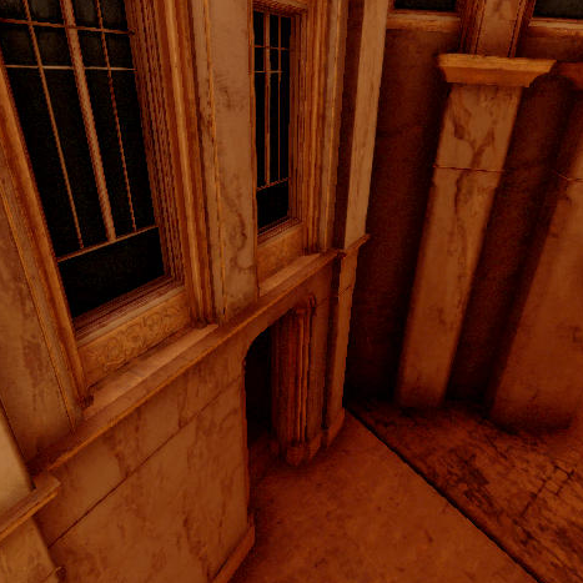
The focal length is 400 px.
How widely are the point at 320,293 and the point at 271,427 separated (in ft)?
10.9

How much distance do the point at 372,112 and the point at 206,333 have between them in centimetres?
397

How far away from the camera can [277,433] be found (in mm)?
8241

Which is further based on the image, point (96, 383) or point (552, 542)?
point (552, 542)

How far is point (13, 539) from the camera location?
3.07 meters

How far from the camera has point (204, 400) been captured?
474 cm

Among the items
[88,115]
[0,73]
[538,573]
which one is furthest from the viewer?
[538,573]

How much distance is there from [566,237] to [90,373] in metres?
7.52

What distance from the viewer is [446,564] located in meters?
6.79

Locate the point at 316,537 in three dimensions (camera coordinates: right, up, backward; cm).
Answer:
(48, -416, -723)

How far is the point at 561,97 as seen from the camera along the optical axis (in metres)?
6.14

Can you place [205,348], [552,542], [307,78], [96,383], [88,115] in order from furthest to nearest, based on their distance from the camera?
[552,542]
[307,78]
[205,348]
[96,383]
[88,115]

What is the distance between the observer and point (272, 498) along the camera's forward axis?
784cm

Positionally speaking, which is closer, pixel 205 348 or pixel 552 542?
pixel 205 348

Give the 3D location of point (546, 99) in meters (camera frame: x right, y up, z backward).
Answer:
(4.35, 3.29, -6.18)

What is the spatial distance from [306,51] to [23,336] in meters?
4.21

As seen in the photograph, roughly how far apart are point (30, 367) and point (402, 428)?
7956 mm

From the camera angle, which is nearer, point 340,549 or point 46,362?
point 46,362

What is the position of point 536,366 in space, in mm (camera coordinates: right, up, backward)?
(5226, -1567, -8216)

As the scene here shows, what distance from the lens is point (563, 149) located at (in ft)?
21.1

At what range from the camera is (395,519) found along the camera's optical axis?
743cm

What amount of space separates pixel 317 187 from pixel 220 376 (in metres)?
2.84

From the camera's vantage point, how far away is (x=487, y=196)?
22.3ft
